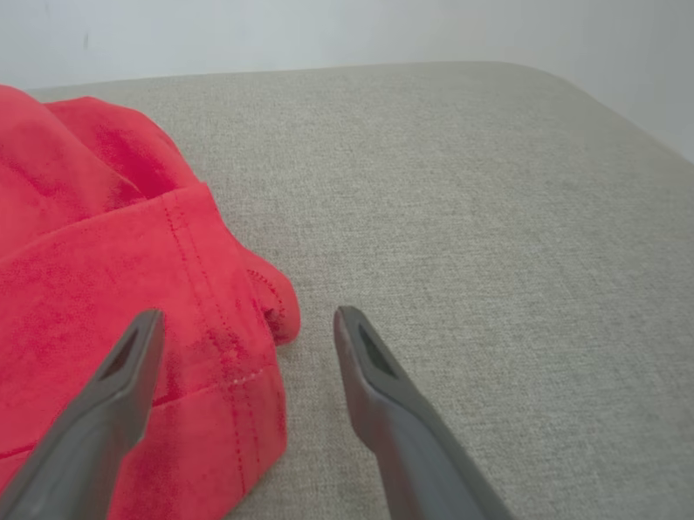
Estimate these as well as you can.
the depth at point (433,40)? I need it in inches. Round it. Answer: Approx. 22 inches.
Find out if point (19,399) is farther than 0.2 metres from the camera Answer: No.
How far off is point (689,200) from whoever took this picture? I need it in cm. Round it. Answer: Approx. 26 centimetres.
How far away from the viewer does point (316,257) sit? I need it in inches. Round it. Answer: Approx. 7 inches.
